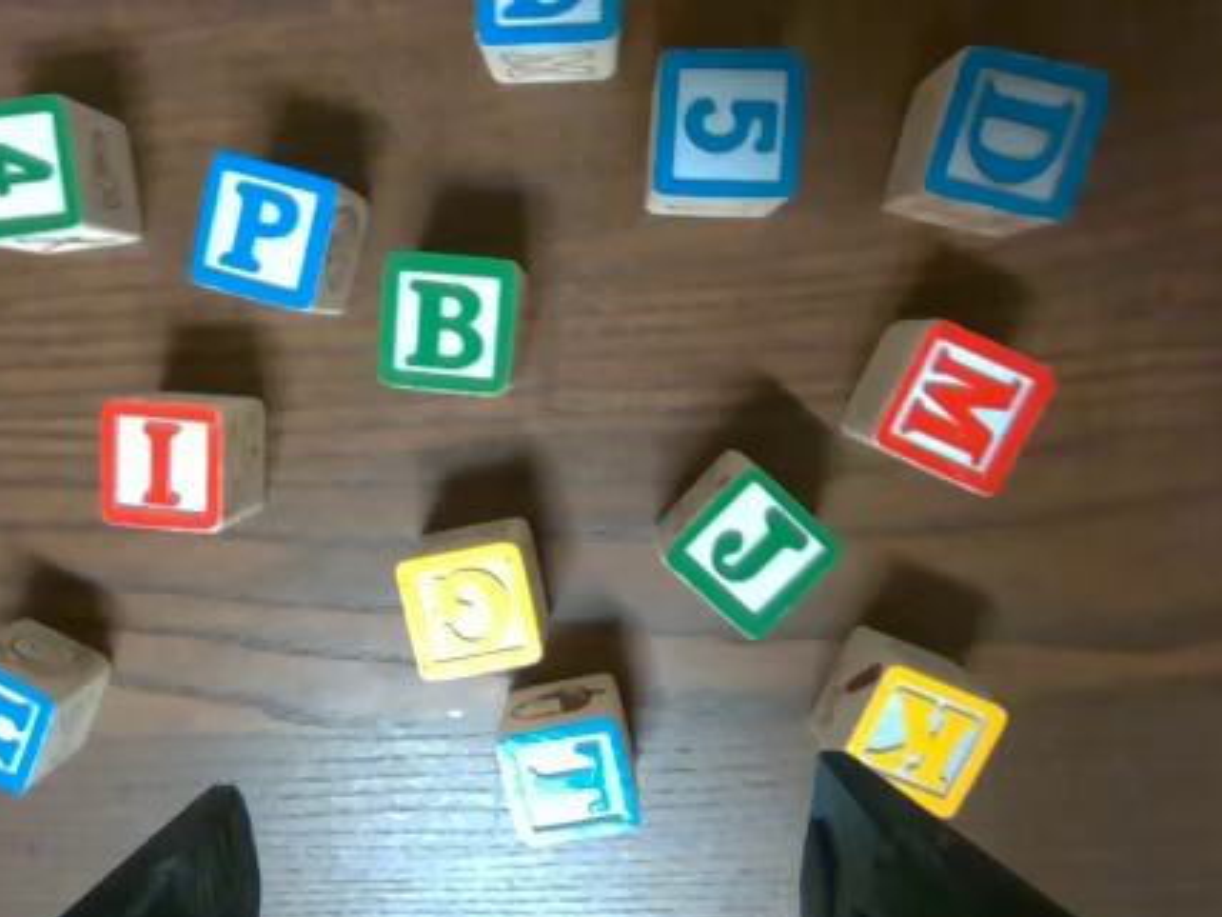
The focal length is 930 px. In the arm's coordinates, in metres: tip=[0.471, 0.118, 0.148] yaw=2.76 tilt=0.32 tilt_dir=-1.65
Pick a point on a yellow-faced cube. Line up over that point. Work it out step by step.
Yellow-faced cube: pixel (472, 589)
Going straight down, the gripper lands at: (564, 571)
Offset right in the image ≈ -0.021 m
Offset up in the image ≈ 0.000 m
Image right, in the arm's axes = (cos(yaw), sin(yaw)) = (cos(2.76), sin(2.76)) = (-0.928, 0.372)
Image up, in the arm's axes = (-sin(yaw), cos(yaw)) = (-0.372, -0.928)
Move = offset right * image right + offset up * image up = -0.021 * (-0.928, 0.372) + 0.000 * (-0.372, -0.928) = (0.019, -0.008) m
Target = tip + move = (0.471, 0.118) + (0.019, -0.008) = (0.490, 0.110) m
Distance to move = sqrt(0.019^2 + (-0.008)^2) = 0.021 m
Lined up to begin with (within 0.02 m)? 0.021 >= 0.02, so no
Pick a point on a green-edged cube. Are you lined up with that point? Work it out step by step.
Green-edged cube: pixel (446, 295)
Going straight down, the gripper lands at: (564, 571)
Offset right in the image ≈ -0.026 m
Offset up in the image ≈ 0.068 m
Image right, in the arm's axes = (cos(yaw), sin(yaw)) = (cos(2.76), sin(2.76)) = (-0.928, 0.372)
Image up, in the arm's axes = (-sin(yaw), cos(yaw)) = (-0.372, -0.928)
Move = offset right * image right + offset up * image up = -0.026 * (-0.928, 0.372) + 0.068 * (-0.372, -0.928) = (-0.001, -0.073) m
Target = tip + move = (0.471, 0.118) + (-0.001, -0.073) = (0.470, 0.045) m
Distance to move = sqrt((-0.001)^2 + (-0.073)^2) = 0.073 m
Lined up (within 0.02 m)? 0.073 >= 0.02, so no
